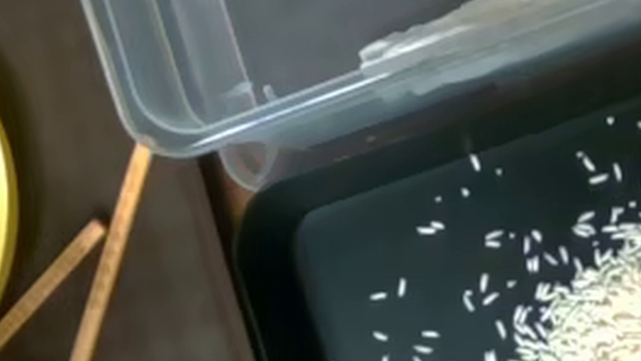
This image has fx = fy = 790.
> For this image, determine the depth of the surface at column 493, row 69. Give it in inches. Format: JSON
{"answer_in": 11.0}
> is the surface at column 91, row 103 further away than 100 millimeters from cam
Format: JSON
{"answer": true}
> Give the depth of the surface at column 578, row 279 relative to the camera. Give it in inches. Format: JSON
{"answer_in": 11.3}
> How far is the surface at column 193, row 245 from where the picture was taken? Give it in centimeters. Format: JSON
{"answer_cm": 32.7}
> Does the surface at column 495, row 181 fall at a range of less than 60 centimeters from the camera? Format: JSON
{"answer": true}
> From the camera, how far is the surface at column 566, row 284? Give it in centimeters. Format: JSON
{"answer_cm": 28.8}
